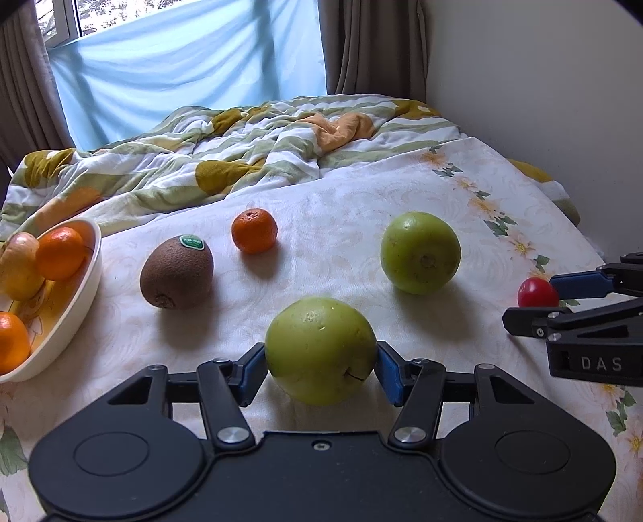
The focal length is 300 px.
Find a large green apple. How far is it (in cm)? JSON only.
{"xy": [320, 343], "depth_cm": 11.8}
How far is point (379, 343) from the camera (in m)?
0.136
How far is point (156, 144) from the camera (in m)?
0.780
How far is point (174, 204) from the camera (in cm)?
59.6
